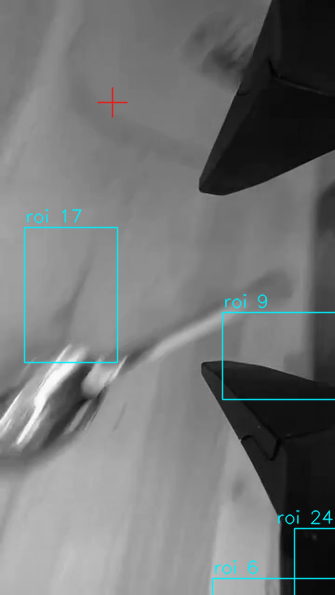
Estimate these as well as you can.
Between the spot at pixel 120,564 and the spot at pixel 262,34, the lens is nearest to the spot at pixel 262,34.
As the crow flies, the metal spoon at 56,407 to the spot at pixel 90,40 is 18.3 centimeters.
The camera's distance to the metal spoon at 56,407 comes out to 11.8 centimeters.
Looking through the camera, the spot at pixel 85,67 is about 15.4 centimeters away.
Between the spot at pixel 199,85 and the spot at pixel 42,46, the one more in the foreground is the spot at pixel 42,46.
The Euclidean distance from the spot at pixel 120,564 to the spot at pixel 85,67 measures 23.1 centimeters.
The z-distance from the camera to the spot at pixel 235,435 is 15.3 centimeters.
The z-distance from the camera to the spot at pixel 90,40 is 15.8 centimeters.
